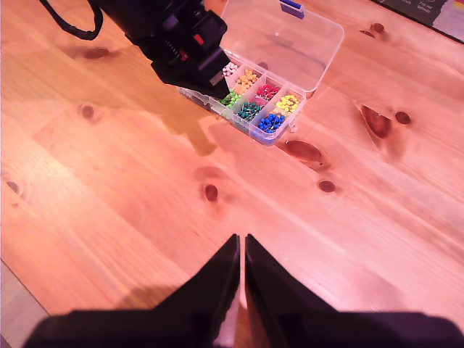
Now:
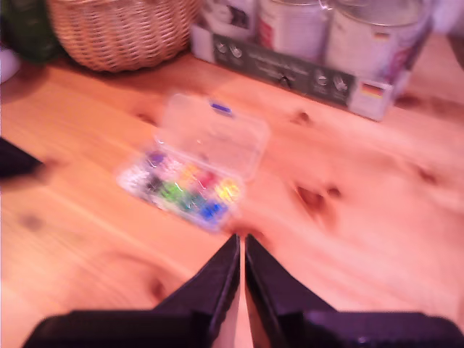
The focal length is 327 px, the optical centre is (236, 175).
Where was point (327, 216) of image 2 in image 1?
[391, 142]
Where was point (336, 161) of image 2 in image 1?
[410, 83]
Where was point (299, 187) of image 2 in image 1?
[364, 106]
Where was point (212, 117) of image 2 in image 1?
[276, 14]
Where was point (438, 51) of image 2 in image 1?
out of view
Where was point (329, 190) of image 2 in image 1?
[397, 114]
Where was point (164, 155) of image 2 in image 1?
hidden
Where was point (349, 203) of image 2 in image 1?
[417, 131]
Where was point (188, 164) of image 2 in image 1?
[244, 67]
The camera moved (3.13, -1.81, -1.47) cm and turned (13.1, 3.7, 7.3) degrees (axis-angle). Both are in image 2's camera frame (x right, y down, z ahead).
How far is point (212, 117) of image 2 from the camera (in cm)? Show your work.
Match in image 1: (276, 14)
Lens distortion: small
With the camera's turn undone = (276, 14) rotated by (-13.1, -3.7, -7.3) degrees = (238, 97)
Shift in x = 238 - 212 = 26 px
Pixels from centre = 238 - 236 = 2 px
Depth = (focal length * move right - pixels from centre * move ahead) / shift = (327 * 3.13 - 2 * (-1.47)) / 26 = (1023.51 - (-2.94)) / 26 = 1026.45 / 26 = 39.5 cm
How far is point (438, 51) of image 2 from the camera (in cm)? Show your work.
Match in image 1: out of view, so can't triangulate
Depth by eye ≈ 52.2 cm
